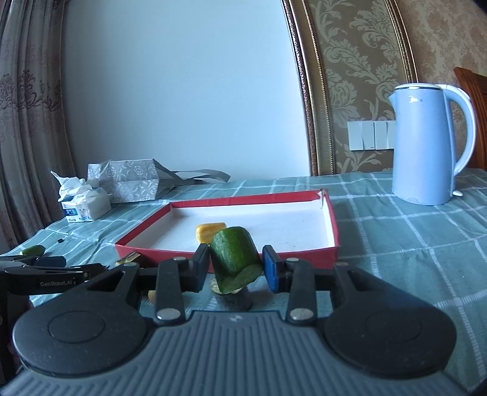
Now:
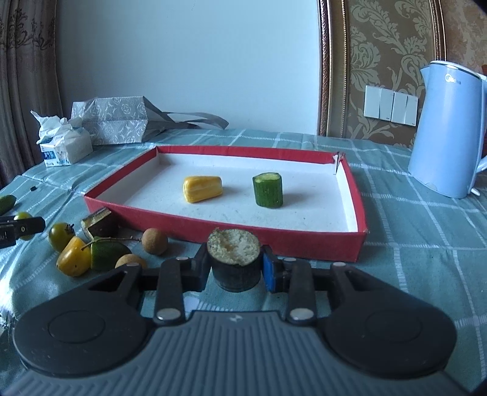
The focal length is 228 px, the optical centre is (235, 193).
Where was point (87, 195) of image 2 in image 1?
[117, 243]
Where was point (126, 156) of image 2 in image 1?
[143, 212]
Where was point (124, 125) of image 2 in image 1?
[138, 185]
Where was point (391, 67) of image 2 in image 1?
[368, 99]
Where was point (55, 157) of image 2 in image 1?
[77, 214]
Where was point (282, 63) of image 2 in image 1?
[272, 114]
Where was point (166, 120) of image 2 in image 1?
[175, 178]
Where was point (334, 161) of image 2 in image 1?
[319, 197]
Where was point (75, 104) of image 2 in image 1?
[90, 165]
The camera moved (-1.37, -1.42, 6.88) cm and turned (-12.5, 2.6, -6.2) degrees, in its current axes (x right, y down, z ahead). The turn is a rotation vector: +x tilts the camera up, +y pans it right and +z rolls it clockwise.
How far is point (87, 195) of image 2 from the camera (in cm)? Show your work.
In image 1: (117, 243)
Lens distortion: too large to triangulate
Depth ≈ 24.4 cm
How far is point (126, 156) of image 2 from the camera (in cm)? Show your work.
In image 1: (143, 212)
Lens distortion: too large to triangulate
Depth ≈ 45.2 cm
